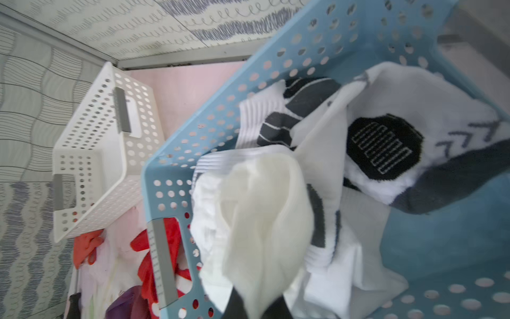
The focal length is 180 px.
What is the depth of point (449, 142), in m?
0.111
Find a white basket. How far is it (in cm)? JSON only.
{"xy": [110, 137], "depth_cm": 43.9}
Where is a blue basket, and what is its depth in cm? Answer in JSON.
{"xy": [339, 37], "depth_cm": 16.0}
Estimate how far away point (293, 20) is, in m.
0.135
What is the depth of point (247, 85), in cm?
16.9
